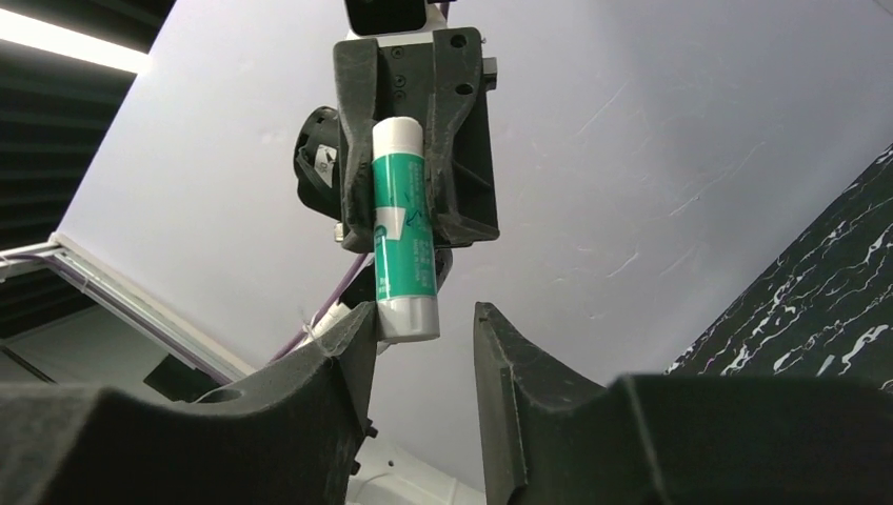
the small white cap at pixel (398, 137) z-depth: 15.0 cm
the small white cap at pixel (398, 137)_width: 1.7 cm
